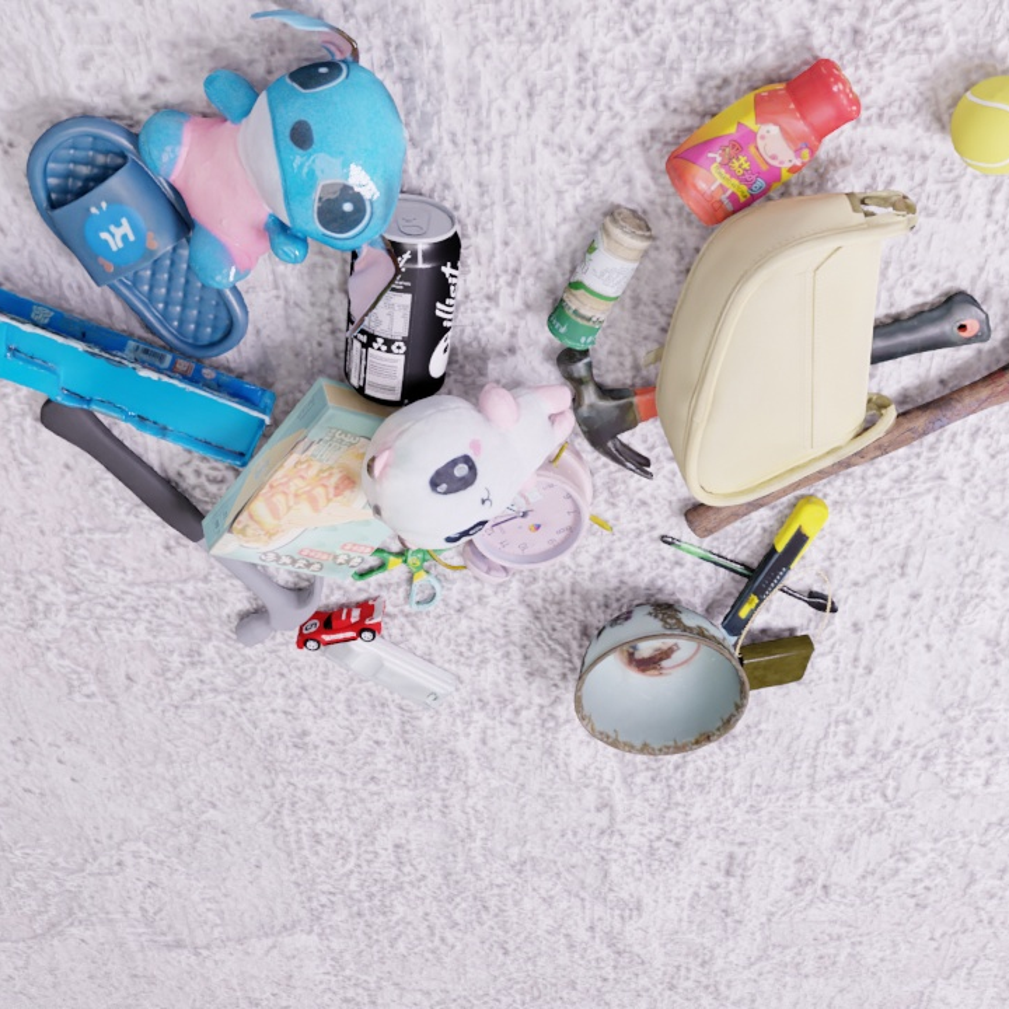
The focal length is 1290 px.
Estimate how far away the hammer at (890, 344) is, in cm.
103.5
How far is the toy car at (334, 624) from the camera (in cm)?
121.8
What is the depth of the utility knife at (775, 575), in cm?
116.8
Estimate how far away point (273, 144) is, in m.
0.842
